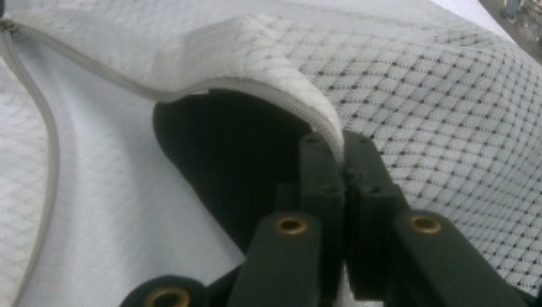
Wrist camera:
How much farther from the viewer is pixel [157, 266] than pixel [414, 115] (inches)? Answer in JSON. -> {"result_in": 1.5}
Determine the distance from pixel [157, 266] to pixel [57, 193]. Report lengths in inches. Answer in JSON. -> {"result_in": 2.1}
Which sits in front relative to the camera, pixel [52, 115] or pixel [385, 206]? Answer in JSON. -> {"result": "pixel [385, 206]"}
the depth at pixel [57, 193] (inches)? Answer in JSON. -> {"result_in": 6.9}
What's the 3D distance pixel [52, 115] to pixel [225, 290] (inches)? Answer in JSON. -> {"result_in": 6.3}
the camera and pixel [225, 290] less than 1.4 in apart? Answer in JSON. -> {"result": false}
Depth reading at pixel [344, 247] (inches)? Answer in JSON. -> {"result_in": 3.3}
